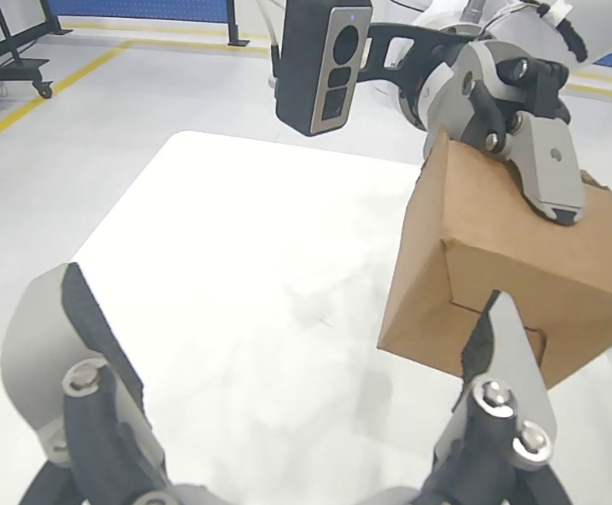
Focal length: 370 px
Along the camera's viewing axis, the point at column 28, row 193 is 1462 mm out.
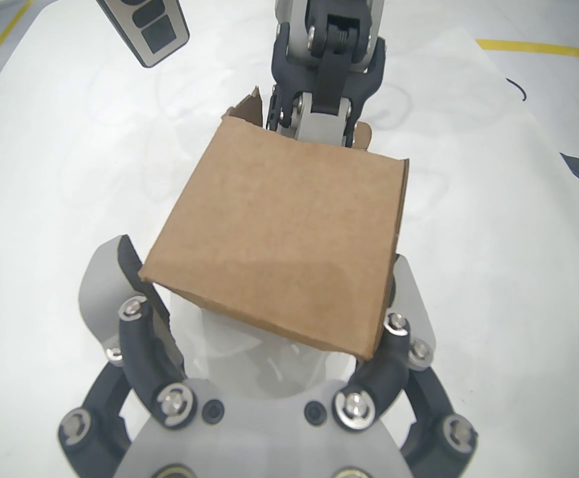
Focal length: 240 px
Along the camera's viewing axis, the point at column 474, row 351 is 148 mm out.
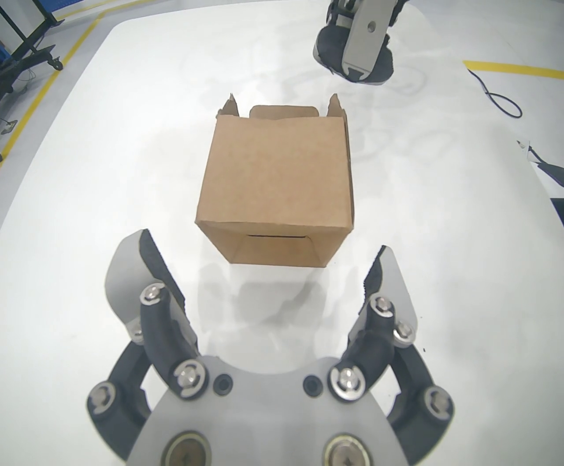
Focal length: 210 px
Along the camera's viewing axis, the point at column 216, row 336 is 155 mm out.
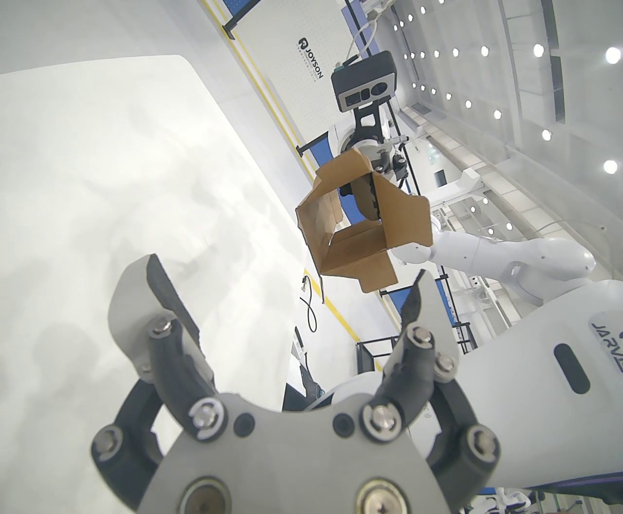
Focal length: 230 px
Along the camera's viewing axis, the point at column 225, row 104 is 1809 mm out.
